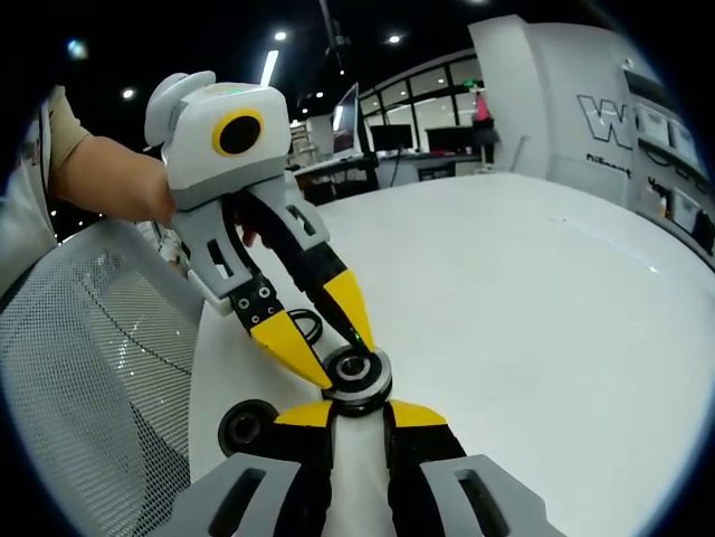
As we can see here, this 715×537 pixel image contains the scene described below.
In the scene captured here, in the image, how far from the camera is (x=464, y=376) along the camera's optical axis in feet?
0.41

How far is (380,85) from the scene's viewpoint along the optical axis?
288.5 centimetres

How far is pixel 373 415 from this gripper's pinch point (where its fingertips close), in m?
0.01

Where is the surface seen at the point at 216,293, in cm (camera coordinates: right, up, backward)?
(-7.1, -0.5, -10.1)

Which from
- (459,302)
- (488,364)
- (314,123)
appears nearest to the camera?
(488,364)

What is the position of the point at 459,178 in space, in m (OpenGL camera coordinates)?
(0.349, 0.371, -0.724)

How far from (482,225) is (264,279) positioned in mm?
328

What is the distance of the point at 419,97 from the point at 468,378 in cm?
397.4

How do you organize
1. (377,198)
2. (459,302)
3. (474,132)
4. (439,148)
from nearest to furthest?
(459,302), (377,198), (474,132), (439,148)

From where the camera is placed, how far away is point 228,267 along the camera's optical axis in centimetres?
10.8

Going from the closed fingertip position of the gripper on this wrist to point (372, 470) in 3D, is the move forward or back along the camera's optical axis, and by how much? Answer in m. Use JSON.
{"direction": "back", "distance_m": 0.037}

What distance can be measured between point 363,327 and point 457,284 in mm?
119

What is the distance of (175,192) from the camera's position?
0.08 metres

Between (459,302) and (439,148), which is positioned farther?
(439,148)

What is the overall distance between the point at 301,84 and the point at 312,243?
911 millimetres

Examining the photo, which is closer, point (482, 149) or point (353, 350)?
point (353, 350)

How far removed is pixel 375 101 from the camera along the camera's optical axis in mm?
3338

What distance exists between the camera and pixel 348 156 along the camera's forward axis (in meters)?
0.62

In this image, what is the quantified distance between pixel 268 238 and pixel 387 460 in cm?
14.2

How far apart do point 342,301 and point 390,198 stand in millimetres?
468

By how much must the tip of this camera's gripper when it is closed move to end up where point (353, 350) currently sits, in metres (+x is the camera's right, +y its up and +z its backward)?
(-0.008, 0.023, -0.008)

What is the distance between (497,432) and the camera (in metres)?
0.09

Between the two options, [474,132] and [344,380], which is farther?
[474,132]

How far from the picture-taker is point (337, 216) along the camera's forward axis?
0.46 m

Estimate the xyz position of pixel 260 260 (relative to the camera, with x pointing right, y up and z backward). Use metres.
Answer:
(-0.150, 0.035, -0.333)

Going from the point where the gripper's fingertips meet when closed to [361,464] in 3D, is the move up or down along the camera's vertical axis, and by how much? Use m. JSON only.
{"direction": "down", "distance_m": 0.027}

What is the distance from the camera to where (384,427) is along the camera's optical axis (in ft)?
0.34
